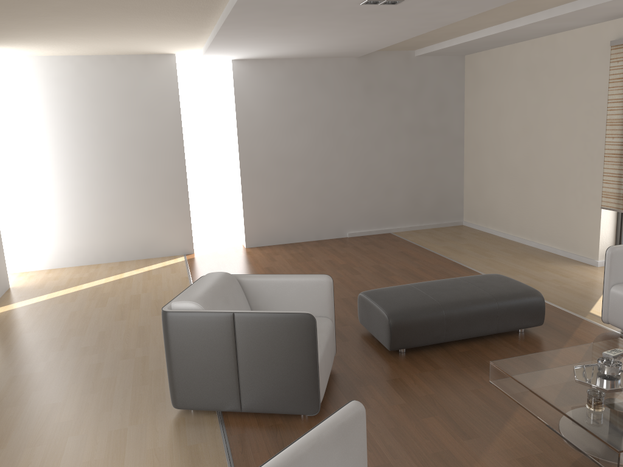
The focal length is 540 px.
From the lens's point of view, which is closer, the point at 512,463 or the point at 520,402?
the point at 512,463

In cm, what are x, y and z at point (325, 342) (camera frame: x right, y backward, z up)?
(8, -328, -66)

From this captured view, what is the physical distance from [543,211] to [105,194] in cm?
546

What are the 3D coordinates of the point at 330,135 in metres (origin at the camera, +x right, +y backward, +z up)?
(0.26, -7.52, 1.37)

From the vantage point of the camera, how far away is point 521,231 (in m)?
7.02

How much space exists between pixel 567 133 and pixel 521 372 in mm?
4052

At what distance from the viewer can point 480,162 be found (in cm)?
774

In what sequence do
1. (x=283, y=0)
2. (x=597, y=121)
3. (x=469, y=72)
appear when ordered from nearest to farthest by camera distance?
(x=283, y=0)
(x=597, y=121)
(x=469, y=72)

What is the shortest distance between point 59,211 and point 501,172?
578 cm

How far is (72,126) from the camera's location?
21.7 ft

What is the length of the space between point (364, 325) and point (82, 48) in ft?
14.4

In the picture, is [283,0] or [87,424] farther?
[283,0]

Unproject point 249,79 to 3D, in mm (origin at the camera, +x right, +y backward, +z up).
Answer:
(-812, -7093, 2028)

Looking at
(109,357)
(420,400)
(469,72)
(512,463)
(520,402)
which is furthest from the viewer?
(469,72)

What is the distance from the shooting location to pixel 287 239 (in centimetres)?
764

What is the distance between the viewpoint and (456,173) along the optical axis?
817 centimetres

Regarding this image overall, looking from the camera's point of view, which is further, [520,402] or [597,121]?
[597,121]

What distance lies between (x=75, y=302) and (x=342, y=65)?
4542 millimetres

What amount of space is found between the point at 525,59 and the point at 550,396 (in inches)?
202

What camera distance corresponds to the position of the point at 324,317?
3.65m

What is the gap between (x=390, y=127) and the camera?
774 centimetres

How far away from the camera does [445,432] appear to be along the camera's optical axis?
2.90 metres

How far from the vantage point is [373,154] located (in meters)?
7.75
